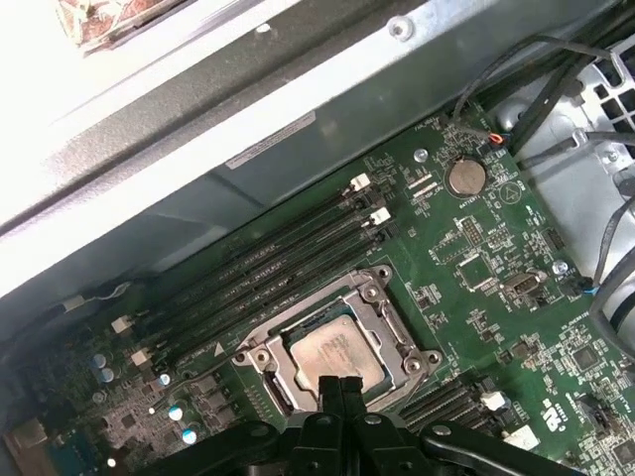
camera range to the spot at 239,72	0.07 metres.
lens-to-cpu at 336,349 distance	0.21 metres.
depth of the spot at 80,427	0.22 metres.
